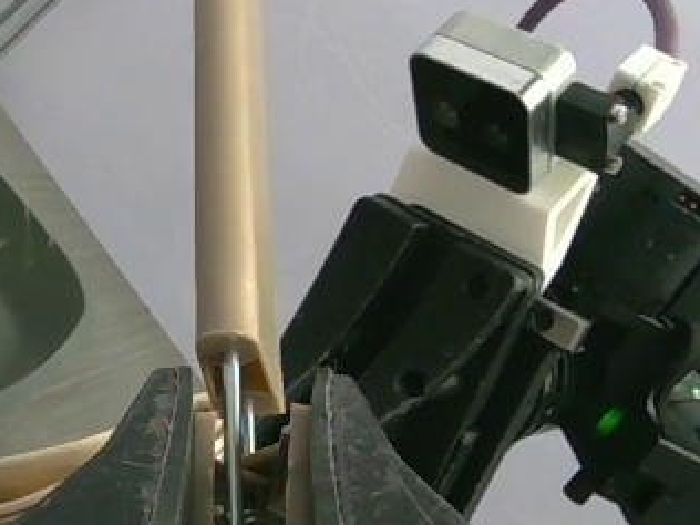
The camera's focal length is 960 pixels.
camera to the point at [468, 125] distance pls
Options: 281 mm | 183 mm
281 mm

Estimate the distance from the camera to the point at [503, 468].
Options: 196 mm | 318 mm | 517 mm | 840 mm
840 mm

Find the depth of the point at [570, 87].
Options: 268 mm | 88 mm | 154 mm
268 mm

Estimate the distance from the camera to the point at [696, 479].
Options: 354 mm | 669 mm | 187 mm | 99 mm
354 mm

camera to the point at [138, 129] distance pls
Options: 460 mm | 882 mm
882 mm

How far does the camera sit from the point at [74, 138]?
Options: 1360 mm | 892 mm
892 mm

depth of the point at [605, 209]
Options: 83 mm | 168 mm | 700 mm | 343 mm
343 mm

